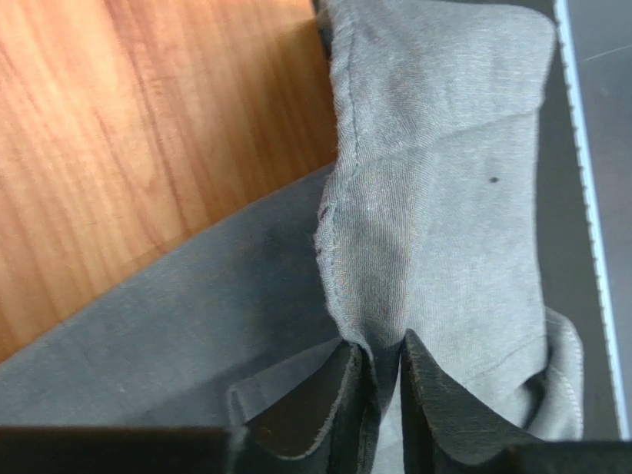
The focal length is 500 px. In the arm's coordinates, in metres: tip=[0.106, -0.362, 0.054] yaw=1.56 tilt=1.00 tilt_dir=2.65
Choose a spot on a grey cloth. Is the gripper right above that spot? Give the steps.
Grey cloth: pixel (191, 346)
Spot straight below the gripper: (322, 330)
Error right in the image ≈ -0.046 m
Error up in the image ≈ -0.001 m
Image right, in the arm's axes = (cos(yaw), sin(yaw)) = (cos(1.56), sin(1.56)) = (0.011, 1.000)
Image up, in the arm's axes = (-sin(yaw), cos(yaw)) = (-1.000, 0.011)
Move = error right · image right + error up · image up = -0.046 · (0.011, 1.000) + (-0.001) · (-1.000, 0.011) = (0.000, -0.046) m
Target = tip + move = (0.106, -0.362) + (0.000, -0.046) = (0.106, -0.408) m
Length of the move = √(0.000² + (-0.046)²) = 0.046 m
Lined up (within 0.02 m)? 0.046 ≥ 0.02, so no
